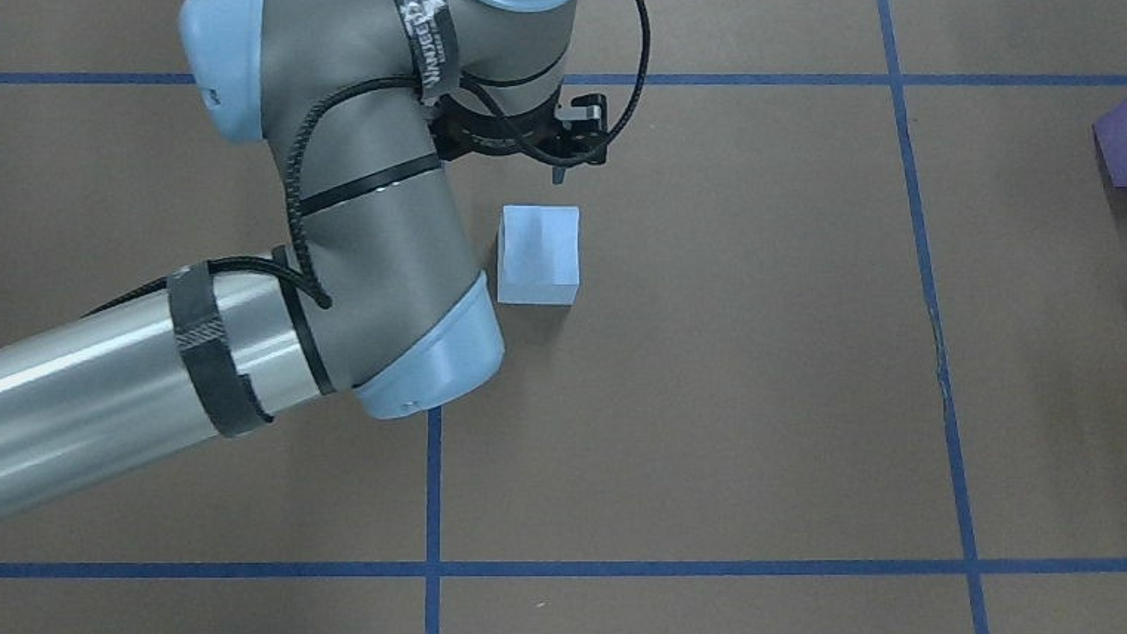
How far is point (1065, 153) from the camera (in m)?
0.89
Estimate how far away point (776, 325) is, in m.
0.82
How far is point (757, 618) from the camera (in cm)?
74.9
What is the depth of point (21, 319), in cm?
82.0
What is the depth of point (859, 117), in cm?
89.3
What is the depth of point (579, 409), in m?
0.80
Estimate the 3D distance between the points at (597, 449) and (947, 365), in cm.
28.7
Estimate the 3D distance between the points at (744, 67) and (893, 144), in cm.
14.1
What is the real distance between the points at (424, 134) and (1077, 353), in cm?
62.5
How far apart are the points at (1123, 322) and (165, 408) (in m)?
0.76
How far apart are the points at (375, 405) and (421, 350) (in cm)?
3.8
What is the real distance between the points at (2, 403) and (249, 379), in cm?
10.5
